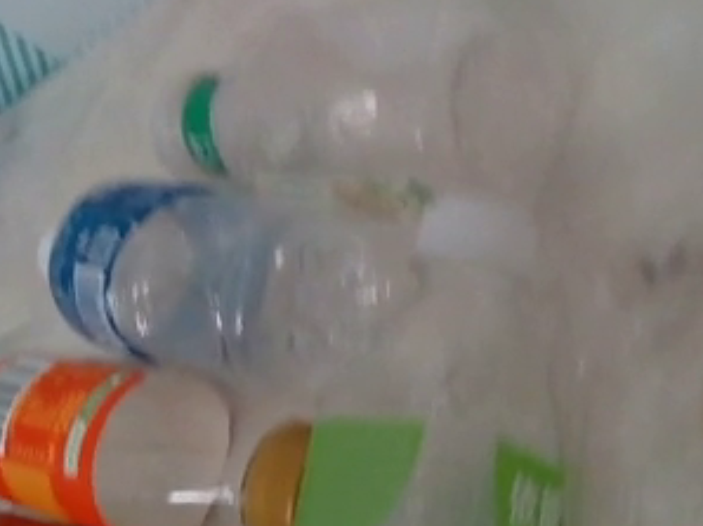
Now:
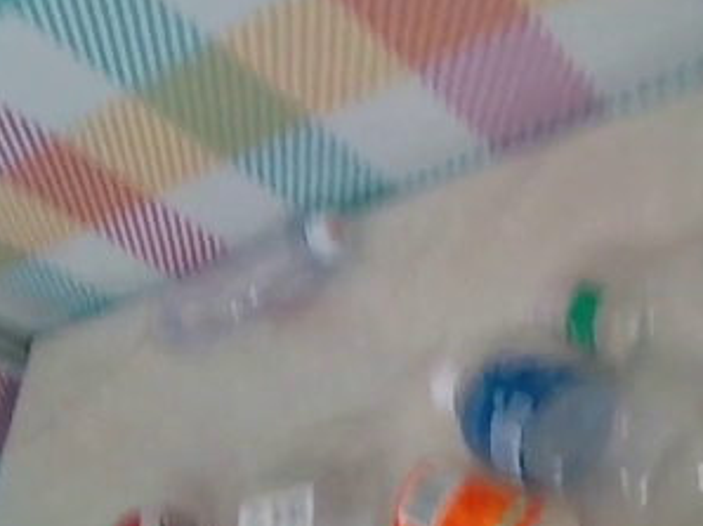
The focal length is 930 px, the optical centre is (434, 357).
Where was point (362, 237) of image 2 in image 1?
[17, 126]
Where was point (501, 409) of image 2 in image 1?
[83, 254]
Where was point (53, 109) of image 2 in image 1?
out of view
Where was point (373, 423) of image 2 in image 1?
[21, 344]
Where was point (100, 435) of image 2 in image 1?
out of view
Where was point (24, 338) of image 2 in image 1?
out of view
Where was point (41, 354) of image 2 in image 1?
out of view
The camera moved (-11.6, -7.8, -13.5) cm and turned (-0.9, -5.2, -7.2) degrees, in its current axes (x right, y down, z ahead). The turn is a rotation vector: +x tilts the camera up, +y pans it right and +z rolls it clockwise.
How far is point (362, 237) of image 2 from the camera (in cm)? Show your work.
In image 1: (17, 126)
Lens distortion: small
Corrected for the turn = (17, 126) rotated by (0.9, 5.2, 7.2) degrees = (145, 75)
Shift in x = 145 - 362 = -217 px
Pixels from centre = 145 - 434 = -289 px
Depth = (focal length * move right - pixels from centre * move ahead) / shift = (930 * (-11.6) - (-289) * (-13.5)) / (-217) = (-10788 - 3901.5) / (-217) = -14689.5 / (-217) = 67.7 cm
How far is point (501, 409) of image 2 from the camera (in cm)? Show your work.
In image 1: (83, 254)
Lens distortion: small
Corrected for the turn = (83, 254) rotated by (0.9, 5.2, 7.2) degrees = (192, 206)
Shift in x = 192 - 501 = -309 px
Pixels from centre = 192 - 434 = -242 px
Depth = (focal length * move right - pixels from centre * move ahead) / shift = (930 * (-11.6) - (-242) * (-13.5)) / (-309) = (-10788 - 3267) / (-309) = -14055 / (-309) = 45.5 cm
